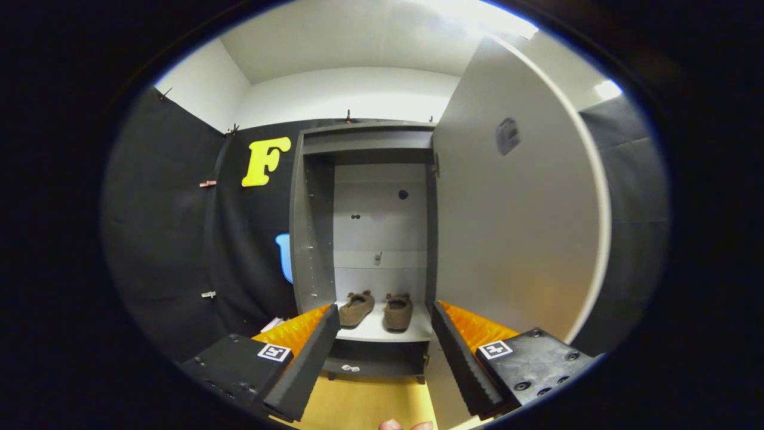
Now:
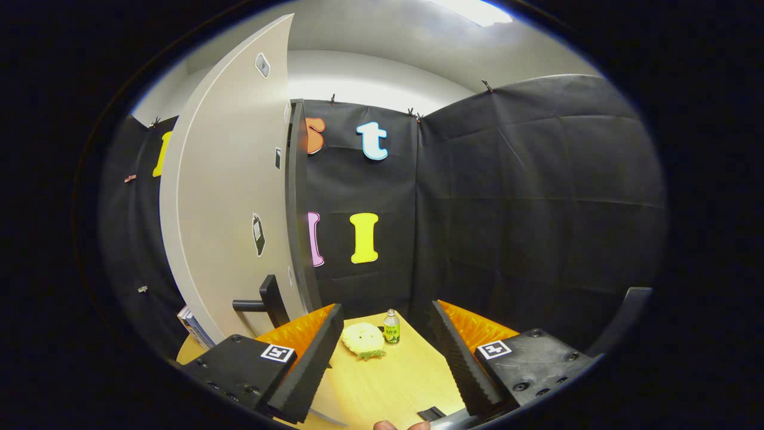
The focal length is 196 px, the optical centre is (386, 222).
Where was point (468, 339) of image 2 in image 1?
on the gripper
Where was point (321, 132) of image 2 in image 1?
hidden
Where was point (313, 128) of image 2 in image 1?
hidden
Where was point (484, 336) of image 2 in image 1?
on the gripper
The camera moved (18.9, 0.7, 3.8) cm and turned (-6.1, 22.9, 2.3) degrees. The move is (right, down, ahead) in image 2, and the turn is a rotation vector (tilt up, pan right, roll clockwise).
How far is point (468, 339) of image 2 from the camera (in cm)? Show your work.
In image 1: it moves with the camera, so can't triangulate
Estimated depth ~ 8.2 cm
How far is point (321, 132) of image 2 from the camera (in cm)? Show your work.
In image 1: hidden, so can't triangulate
Estimated depth ~ 90.4 cm
